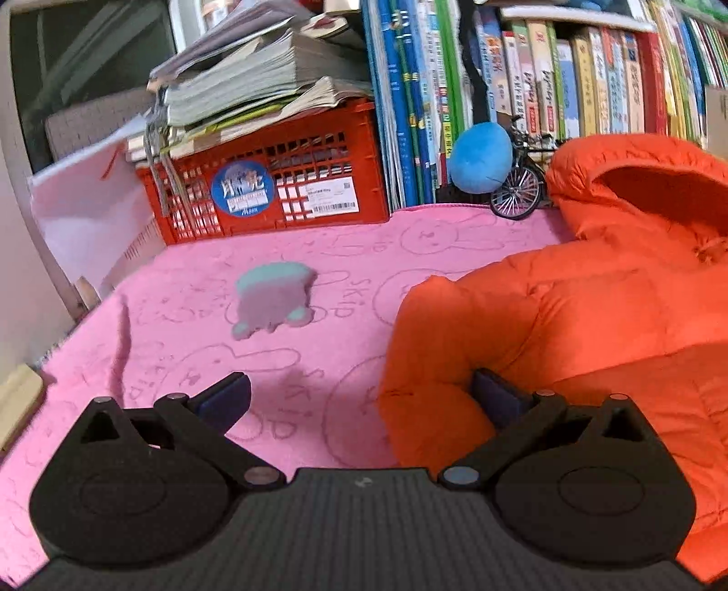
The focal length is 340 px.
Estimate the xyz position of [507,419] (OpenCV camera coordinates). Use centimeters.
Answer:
(4.8, 4.2, 10.1)

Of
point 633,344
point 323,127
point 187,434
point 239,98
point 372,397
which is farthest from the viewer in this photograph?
point 323,127

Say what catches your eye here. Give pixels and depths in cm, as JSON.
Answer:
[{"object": "pink blanket", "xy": [206, 281], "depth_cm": 32.7}]

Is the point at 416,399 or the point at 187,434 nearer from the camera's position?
the point at 187,434

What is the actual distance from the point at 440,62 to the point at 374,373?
0.311 metres

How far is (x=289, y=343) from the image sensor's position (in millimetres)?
218

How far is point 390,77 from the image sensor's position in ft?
0.979

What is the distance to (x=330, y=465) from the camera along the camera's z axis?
5.42 inches

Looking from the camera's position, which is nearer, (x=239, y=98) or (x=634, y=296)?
(x=634, y=296)

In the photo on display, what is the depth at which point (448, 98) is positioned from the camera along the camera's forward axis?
1.005 feet

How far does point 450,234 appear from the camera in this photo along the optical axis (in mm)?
318

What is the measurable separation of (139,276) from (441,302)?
426 millimetres

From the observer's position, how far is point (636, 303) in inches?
4.71

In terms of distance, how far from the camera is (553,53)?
26.2cm

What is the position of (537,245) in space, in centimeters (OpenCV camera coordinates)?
(15.5, -4.4, 27.3)

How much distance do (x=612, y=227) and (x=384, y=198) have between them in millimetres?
239

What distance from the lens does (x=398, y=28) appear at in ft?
0.880

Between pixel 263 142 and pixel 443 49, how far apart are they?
22.7cm
